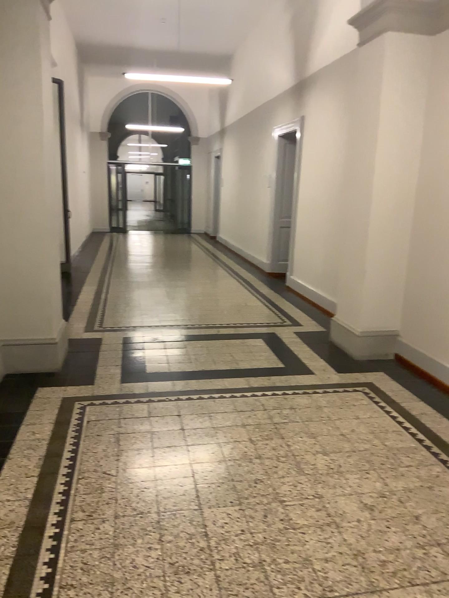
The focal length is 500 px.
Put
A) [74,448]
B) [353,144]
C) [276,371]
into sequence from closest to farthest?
[74,448] → [276,371] → [353,144]

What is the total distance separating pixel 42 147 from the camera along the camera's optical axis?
3744 millimetres

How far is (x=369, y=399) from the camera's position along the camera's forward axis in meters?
3.65

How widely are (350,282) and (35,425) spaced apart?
9.81ft

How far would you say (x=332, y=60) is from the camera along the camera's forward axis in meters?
4.84

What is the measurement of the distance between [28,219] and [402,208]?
3.09 meters

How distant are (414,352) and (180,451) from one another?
2354mm

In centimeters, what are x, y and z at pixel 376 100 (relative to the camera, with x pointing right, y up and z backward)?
(133, 167, -430)

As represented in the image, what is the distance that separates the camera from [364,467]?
2.76m

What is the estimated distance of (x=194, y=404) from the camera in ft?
11.5

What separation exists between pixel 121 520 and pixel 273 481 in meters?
0.81

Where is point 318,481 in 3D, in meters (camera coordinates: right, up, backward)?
(0.50, -1.00, -2.62)

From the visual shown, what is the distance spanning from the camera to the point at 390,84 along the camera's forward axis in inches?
164

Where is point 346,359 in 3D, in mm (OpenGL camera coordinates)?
(1112, -611, -4496)

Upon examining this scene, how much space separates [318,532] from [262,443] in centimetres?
80

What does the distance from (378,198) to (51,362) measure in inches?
123

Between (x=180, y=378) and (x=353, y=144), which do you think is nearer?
(x=180, y=378)

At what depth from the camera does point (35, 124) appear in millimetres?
3680

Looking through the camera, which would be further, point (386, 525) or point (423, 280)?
point (423, 280)

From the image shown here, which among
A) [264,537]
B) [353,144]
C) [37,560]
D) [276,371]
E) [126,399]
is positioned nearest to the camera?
[37,560]

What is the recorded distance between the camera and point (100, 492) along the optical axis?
2.47m

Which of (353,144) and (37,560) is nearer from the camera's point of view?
(37,560)

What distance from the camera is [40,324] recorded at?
4.02 m
